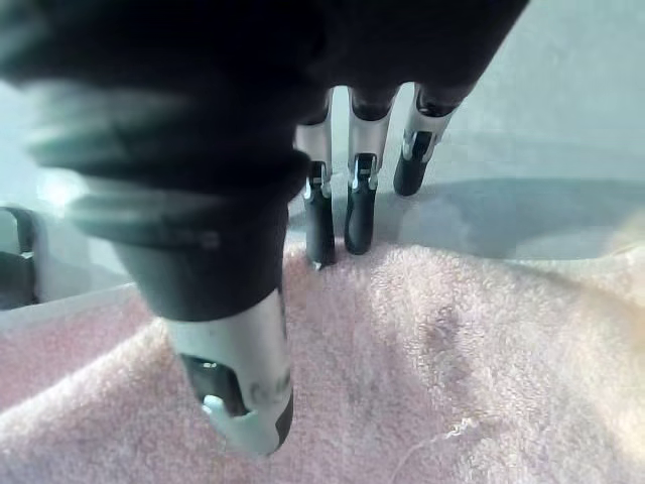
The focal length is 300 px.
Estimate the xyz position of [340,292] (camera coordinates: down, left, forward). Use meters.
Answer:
(0.021, -0.012, 0.150)

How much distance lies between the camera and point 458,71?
2.67 inches

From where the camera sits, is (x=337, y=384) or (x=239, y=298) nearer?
(x=239, y=298)

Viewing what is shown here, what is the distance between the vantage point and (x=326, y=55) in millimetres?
50

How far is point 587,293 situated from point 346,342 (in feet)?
0.36

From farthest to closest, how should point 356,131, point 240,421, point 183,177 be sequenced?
point 356,131
point 240,421
point 183,177

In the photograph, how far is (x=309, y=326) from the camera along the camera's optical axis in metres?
0.14

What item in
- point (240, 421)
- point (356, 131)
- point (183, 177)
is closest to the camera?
point (183, 177)

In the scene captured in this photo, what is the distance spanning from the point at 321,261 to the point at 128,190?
11.2 cm

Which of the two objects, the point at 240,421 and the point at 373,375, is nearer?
the point at 240,421

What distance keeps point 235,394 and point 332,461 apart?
3.48 inches

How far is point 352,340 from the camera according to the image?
0.466ft

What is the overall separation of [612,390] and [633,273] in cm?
5.2

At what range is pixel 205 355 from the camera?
60 mm

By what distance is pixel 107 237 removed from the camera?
0.159 ft

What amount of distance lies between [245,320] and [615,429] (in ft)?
0.56

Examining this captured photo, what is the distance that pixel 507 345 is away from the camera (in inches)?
5.23

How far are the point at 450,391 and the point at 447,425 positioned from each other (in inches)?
0.56

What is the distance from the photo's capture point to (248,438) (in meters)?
0.07

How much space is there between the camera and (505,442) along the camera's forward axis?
13.0 cm

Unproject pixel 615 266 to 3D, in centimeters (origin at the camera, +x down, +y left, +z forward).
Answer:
(0.7, -13.2, 13.2)

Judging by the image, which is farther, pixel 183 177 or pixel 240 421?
pixel 240 421

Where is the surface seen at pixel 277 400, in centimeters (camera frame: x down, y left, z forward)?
(3.6, 0.9, 7.3)
